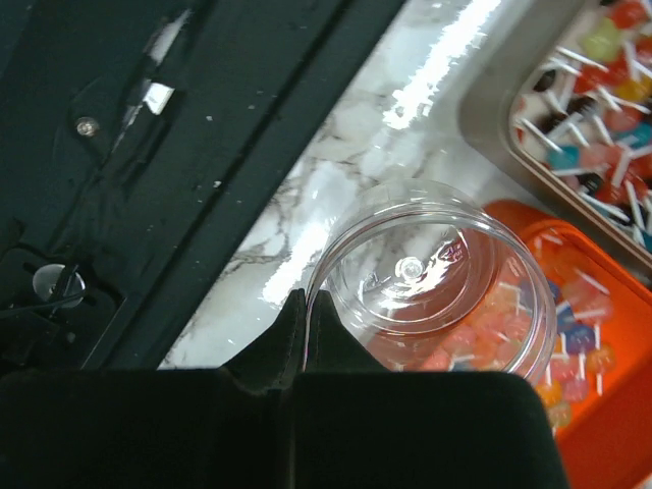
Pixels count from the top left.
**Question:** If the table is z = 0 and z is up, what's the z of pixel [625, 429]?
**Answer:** Around 3.5 cm.

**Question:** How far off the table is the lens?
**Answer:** Around 23.7 cm.

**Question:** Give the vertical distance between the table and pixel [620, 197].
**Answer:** Around 1.5 cm.

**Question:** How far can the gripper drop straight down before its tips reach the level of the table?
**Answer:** Around 10.4 cm.

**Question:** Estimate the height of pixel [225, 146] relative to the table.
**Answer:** Around 0.0 cm.

